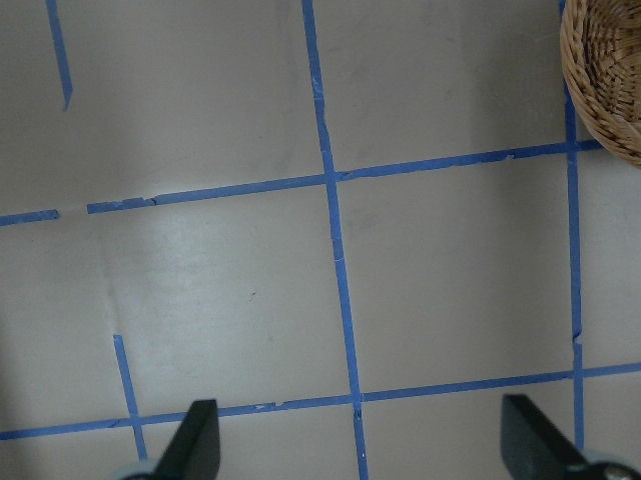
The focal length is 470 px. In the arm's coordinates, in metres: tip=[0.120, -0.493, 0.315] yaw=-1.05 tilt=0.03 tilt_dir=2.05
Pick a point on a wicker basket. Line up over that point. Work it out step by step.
Wicker basket: pixel (599, 29)
Going straight down, the gripper lands at: (343, 262)
Offset right in the image ≈ 0.238 m
Offset up in the image ≈ 0.215 m
Image right, in the arm's axes = (cos(yaw), sin(yaw)) = (cos(-1.05), sin(-1.05)) = (0.498, -0.867)
Image up, in the arm's axes = (-sin(yaw), cos(yaw)) = (0.867, 0.498)
Move = offset right × image right + offset up × image up = 0.238 × (0.498, -0.867) + 0.215 × (0.867, 0.498) = (0.305, -0.099) m
Goal = tip + move = (0.120, -0.493) + (0.305, -0.099) = (0.425, -0.592) m
Distance to move = √(0.305² + (-0.099)²) = 0.321 m
Lined up already (within 0.02 m)? 0.321 ≥ 0.02, so no
